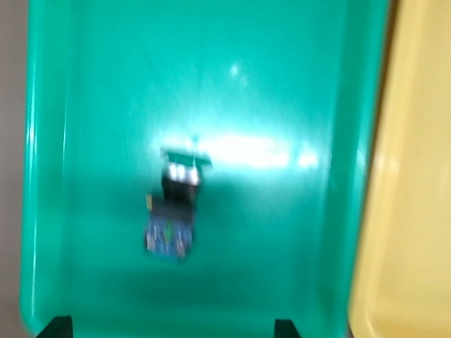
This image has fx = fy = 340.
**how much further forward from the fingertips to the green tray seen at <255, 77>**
~11.8 cm

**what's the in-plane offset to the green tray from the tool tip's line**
right: 5.5 cm, up: 14.4 cm

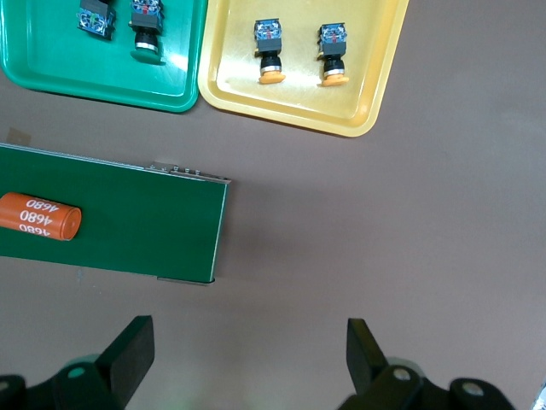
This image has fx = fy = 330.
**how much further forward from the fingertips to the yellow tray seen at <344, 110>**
~36.7 cm

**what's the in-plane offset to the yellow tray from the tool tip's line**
right: 12.1 cm, up: 16.6 cm

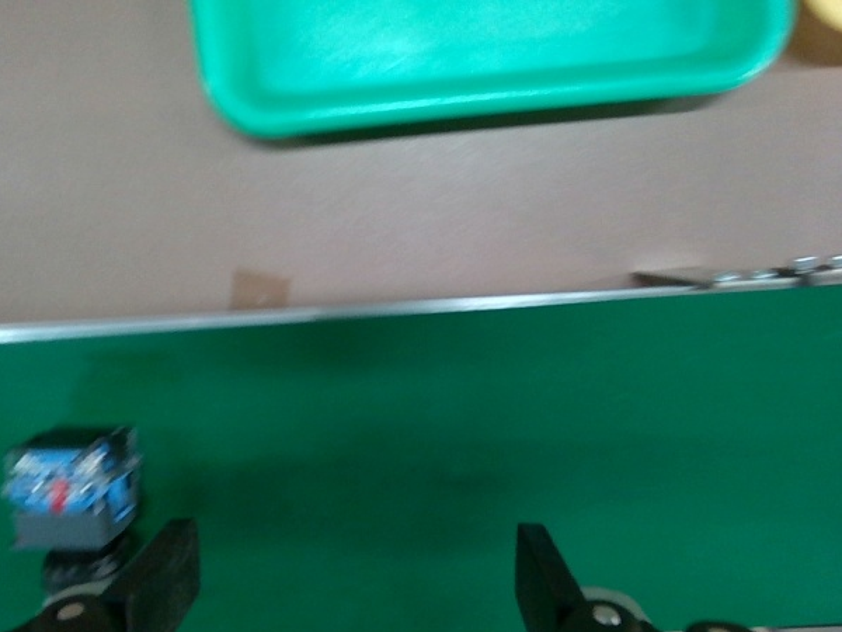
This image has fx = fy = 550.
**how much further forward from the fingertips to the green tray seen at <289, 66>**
~11.2 cm

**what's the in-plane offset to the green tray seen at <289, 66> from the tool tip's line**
left: 3.9 cm, up: 17.7 cm

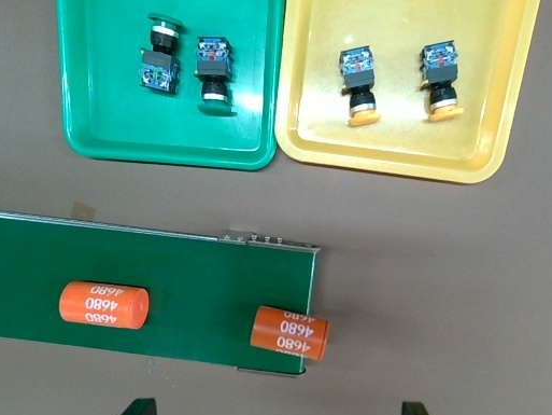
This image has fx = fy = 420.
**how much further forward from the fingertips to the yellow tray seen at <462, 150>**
~35.4 cm

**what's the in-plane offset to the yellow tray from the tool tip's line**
right: 19.7 cm, up: 15.2 cm

